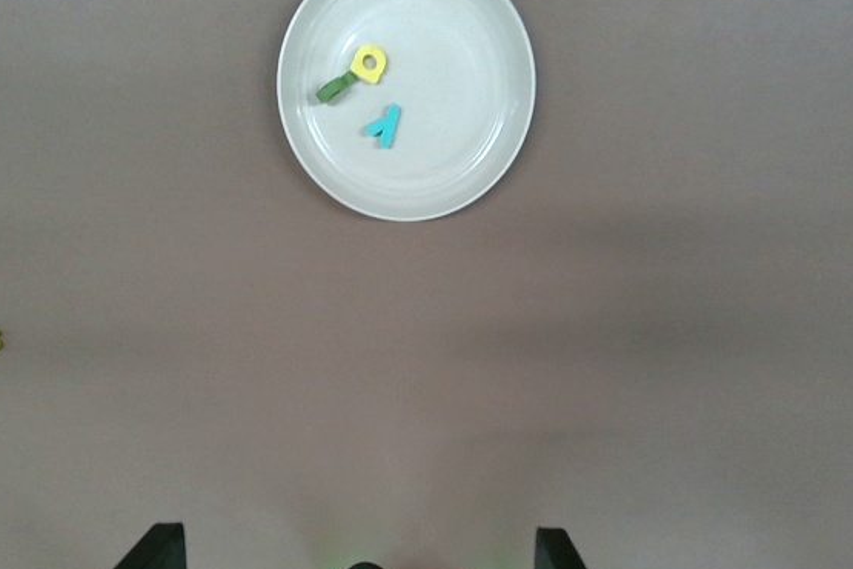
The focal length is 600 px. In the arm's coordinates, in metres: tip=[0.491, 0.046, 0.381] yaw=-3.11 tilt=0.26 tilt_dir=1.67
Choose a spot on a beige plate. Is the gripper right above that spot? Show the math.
Beige plate: pixel (448, 137)
Spot straight below the gripper: (379, 232)
Error right in the picture ≈ 0.059 m
Error up in the picture ≈ 0.080 m
Picture right, in the arm's axes = (cos(yaw), sin(yaw)) = (cos(-3.11), sin(-3.11)) = (-1.000, -0.032)
Picture up, in the arm's axes = (-sin(yaw), cos(yaw)) = (0.032, -1.000)
Move = error right × picture right + error up × picture up = 0.059 × (-1.000, -0.032) + 0.080 × (0.032, -1.000) = (-0.056, -0.082) m
Target = tip + move = (0.491, 0.046) + (-0.056, -0.082) = (0.435, -0.036) m
Length of the move = √((-0.056)² + (-0.082)²) = 0.099 m
Lined up (within 0.02 m)? 0.099 ≥ 0.02, so no
